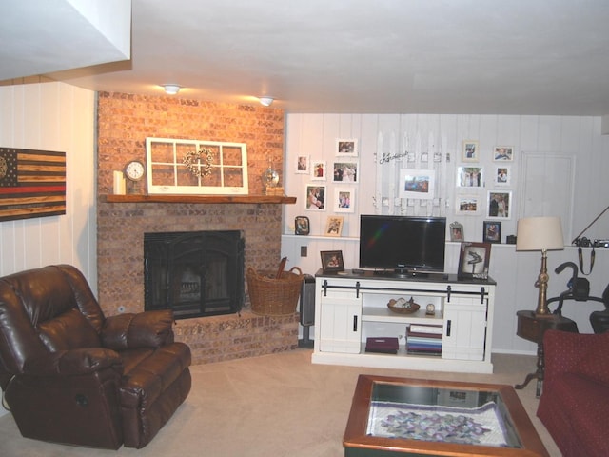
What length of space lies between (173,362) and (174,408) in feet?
1.13

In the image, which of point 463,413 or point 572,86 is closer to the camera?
point 463,413

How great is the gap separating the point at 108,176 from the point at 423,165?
9.72 ft

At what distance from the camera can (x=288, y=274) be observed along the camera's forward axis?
5258 mm

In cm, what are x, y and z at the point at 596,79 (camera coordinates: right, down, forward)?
(196, -100, 365)

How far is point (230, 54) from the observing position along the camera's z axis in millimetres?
3250

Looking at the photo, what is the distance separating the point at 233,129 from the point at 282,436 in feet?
9.33

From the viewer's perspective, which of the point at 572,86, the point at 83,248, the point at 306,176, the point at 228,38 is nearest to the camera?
the point at 228,38

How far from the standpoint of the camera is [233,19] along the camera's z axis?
8.46ft

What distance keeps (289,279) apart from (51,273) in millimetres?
2137

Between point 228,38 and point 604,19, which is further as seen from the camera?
point 228,38

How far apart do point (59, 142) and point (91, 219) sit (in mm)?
750

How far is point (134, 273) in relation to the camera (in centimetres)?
482

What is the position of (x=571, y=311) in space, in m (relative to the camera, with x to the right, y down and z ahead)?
(2.60, 0.81, 5.30)

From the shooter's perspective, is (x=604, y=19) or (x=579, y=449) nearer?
(x=604, y=19)

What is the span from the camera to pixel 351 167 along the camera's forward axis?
17.9 ft

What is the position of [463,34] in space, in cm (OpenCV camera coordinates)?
(79, -96, 271)

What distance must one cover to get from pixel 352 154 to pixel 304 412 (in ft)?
8.61

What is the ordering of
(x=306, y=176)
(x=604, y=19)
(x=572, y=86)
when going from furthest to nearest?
(x=306, y=176) → (x=572, y=86) → (x=604, y=19)

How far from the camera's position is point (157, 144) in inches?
190

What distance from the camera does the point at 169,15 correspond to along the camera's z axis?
2539 mm

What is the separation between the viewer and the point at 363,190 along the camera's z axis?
5.47 meters

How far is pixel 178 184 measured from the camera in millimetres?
4887
